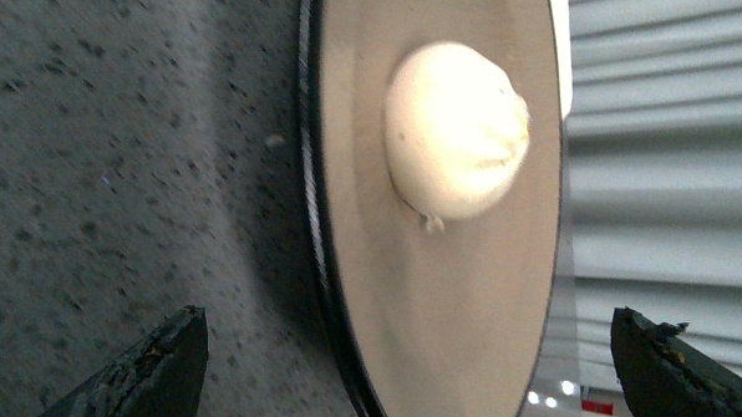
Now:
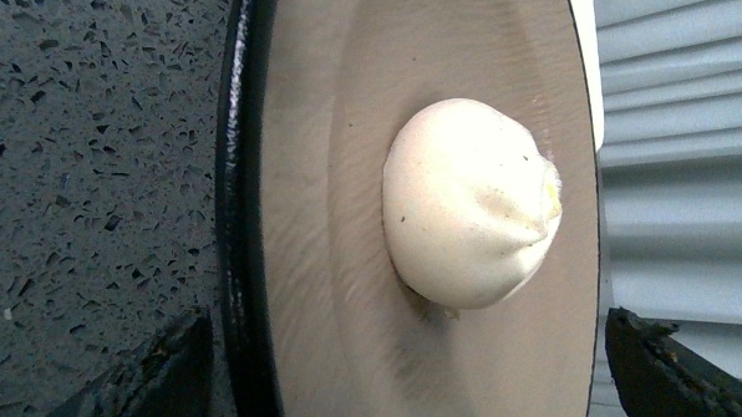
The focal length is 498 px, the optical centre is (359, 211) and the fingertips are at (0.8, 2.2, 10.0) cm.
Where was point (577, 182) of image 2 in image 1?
[544, 133]
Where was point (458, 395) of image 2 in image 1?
[439, 294]
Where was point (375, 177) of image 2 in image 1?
[378, 103]
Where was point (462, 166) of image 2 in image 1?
[450, 94]
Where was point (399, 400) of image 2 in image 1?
[392, 290]
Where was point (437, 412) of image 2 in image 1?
[422, 306]
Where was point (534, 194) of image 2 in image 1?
[507, 119]
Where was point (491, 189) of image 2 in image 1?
[472, 114]
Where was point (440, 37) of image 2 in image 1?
out of view
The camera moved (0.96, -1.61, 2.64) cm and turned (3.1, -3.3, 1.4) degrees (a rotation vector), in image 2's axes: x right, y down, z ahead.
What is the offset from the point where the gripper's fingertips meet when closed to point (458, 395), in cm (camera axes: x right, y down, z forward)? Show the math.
In image 1: (439, 294)
Lens distortion: small
With the camera's turn undone = (439, 294) rotated by (-3.1, 3.3, -1.4) degrees = (472, 321)
Shift in y = 321 - 395 = -74 px
Pixels from centre = 321 - 211 = 110 px
Depth = (focal length * move down - pixels from centre * move ahead) / shift = (498 * (-1.61) - 110 * 2.64) / (-74) = (-801.78 - 290.4) / (-74) = -1092.18 / (-74) = 14.8 cm
Right of the camera = (x - centre x) * depth / focal length = (458 - 359) * 14.8 / 498 = 2.9 cm
Down from the camera = (y - centre y) * depth / focal length = (395 - 211) * 14.8 / 498 = 5.5 cm
Offset = (right, down, depth) - fingertips = (2.9, 5.5, 14.8) - (0.8, 2.2, 10.0) = (2.1, 3.3, 4.8) cm
Between the fingers? no
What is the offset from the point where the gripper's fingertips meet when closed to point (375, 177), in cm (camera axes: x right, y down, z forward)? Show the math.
In image 1: (378, 103)
Lens distortion: small
With the camera's turn undone = (378, 103) rotated by (-3.1, 3.3, -1.4) degrees = (404, 130)
Shift in y = 130 - 177 = -47 px
Pixels from centre = 130 - 211 = -81 px
Depth = (focal length * move down - pixels from centre * move ahead) / shift = (498 * (-1.61) - (-81) * 2.64) / (-47) = (-801.78 - (-213.84)) / (-47) = -587.94 / (-47) = 12.5 cm
Right of the camera = (x - centre x) * depth / focal length = (375 - 359) * 12.5 / 498 = 0.4 cm
Down from the camera = (y - centre y) * depth / focal length = (177 - 211) * 12.5 / 498 = -0.9 cm
Offset = (right, down, depth) - fingertips = (0.4, -0.9, 12.5) - (0.8, 2.2, 10.0) = (-0.4, -3.1, 2.5) cm
Between the fingers? no
